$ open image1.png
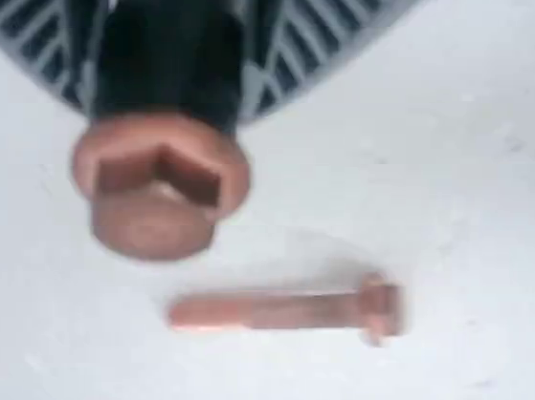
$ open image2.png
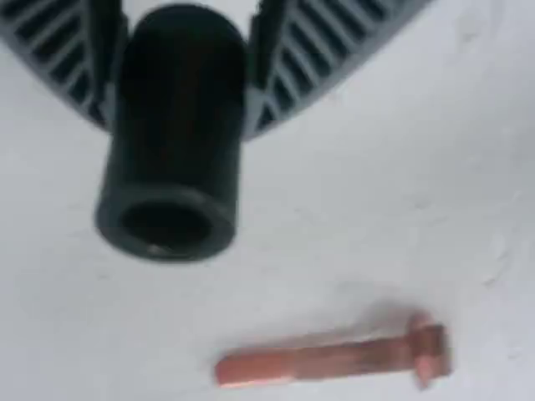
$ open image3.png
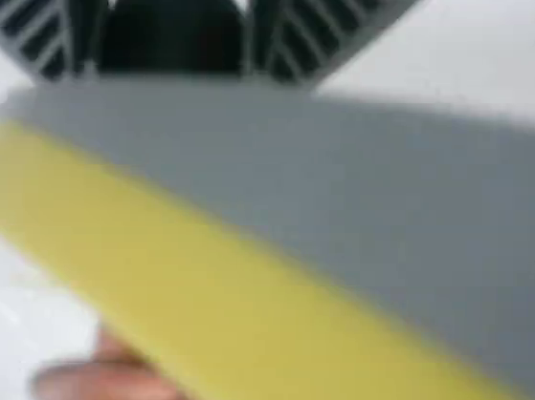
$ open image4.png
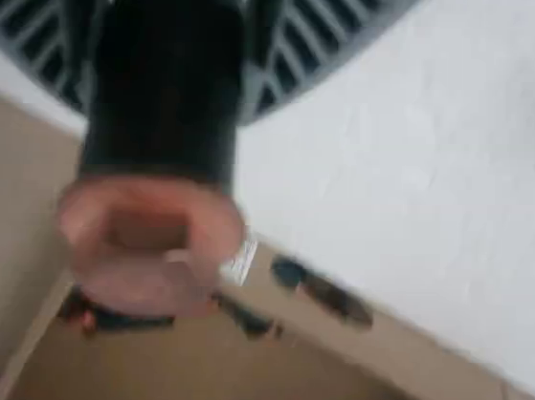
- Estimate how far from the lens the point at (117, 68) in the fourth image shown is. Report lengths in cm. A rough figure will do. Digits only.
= 10
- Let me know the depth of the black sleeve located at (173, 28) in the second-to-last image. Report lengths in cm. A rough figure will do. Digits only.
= 8
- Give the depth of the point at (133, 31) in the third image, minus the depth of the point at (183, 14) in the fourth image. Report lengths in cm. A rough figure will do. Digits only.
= -3
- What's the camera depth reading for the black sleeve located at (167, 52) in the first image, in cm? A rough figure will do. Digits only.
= 10
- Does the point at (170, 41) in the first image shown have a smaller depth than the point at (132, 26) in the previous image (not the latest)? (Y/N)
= N
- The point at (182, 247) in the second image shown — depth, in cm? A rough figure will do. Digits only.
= 7
